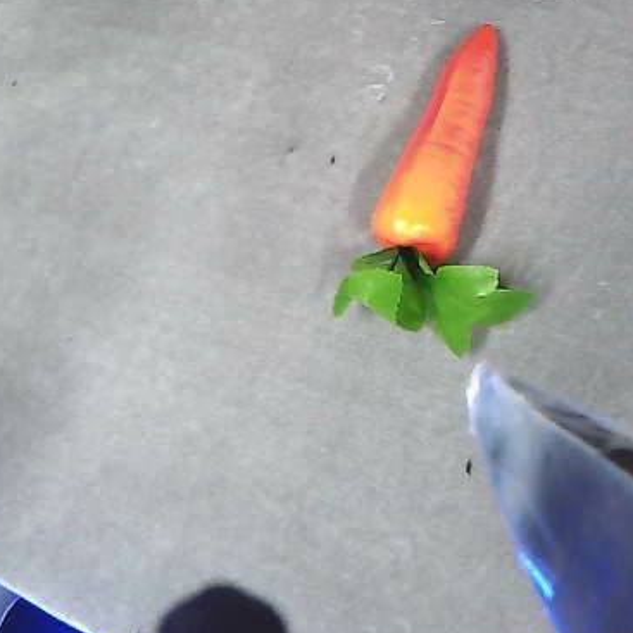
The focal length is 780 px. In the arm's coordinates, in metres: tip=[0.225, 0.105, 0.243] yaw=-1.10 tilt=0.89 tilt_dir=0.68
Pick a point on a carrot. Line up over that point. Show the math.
Carrot: pixel (421, 207)
Going straight down, the gripper lands at: (338, 552)
Error right in the image ≈ 0.052 m
Error up in the image ≈ 0.139 m
Image right, in the arm's axes = (cos(yaw), sin(yaw)) = (cos(-1.10), sin(-1.10)) = (0.454, -0.891)
Image up, in the arm's axes = (-sin(yaw), cos(yaw)) = (0.891, 0.454)
Move = error right × image right + error up × image up = 0.052 × (0.454, -0.891) + 0.139 × (0.891, 0.454) = (0.147, 0.017) m
New position = tip + move = (0.225, 0.105) + (0.147, 0.017) = (0.372, 0.122) m
Distance to move = √(0.147² + 0.017²) = 0.148 m
Lined up before the move (within 0.02 m)? 0.148 ≥ 0.02, so no
